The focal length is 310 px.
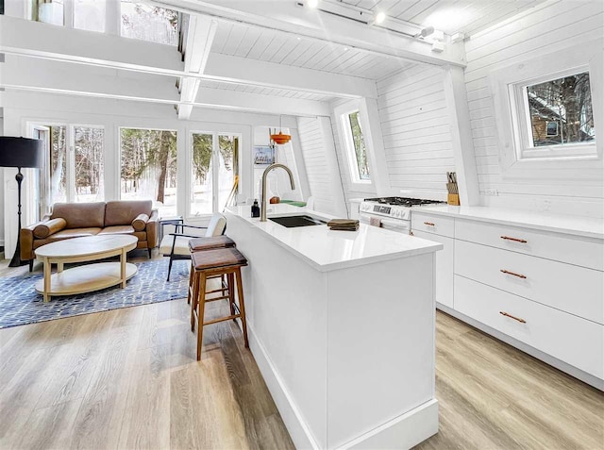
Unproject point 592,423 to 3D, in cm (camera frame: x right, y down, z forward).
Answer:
(148, 101, 161)

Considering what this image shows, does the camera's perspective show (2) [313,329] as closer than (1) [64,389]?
Yes

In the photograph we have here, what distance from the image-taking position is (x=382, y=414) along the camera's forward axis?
4.65 feet

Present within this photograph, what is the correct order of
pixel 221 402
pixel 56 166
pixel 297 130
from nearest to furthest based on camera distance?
pixel 221 402, pixel 56 166, pixel 297 130

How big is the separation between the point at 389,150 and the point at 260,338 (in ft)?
10.2

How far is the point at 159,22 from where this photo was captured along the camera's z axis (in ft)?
11.1

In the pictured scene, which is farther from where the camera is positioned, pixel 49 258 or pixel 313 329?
pixel 49 258

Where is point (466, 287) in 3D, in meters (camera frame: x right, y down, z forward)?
(1.38, 0.52, 2.63)

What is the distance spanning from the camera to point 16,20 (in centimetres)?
257

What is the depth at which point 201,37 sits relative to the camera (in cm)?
235

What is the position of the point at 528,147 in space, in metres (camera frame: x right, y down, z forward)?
(1.95, -0.67, 2.71)

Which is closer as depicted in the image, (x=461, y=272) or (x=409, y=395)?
(x=409, y=395)

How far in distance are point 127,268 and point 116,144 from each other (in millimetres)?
2434

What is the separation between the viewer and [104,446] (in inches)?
58.3

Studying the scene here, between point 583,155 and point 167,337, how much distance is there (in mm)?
3477

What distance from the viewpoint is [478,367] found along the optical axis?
2.09 m

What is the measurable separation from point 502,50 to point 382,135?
1.74 m

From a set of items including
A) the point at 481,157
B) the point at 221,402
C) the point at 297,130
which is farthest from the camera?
the point at 297,130

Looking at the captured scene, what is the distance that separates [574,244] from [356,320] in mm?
1562

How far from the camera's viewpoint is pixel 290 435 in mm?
1535

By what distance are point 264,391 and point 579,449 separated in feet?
5.12

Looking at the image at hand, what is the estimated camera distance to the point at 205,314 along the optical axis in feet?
9.71

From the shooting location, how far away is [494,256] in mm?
2387
